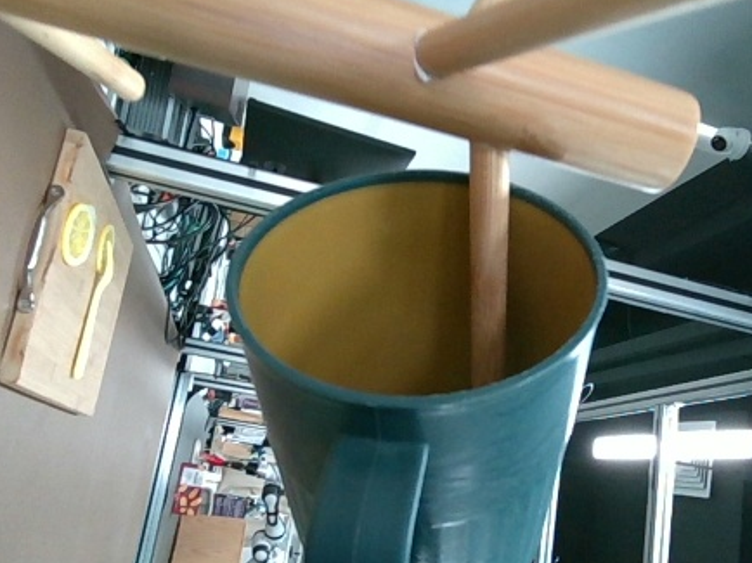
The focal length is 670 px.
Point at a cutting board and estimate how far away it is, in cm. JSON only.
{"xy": [40, 345], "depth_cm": 61.2}
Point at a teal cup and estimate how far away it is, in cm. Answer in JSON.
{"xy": [414, 466], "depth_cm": 11.7}
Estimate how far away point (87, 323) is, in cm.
74.8
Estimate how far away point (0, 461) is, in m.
0.610
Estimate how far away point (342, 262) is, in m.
0.168
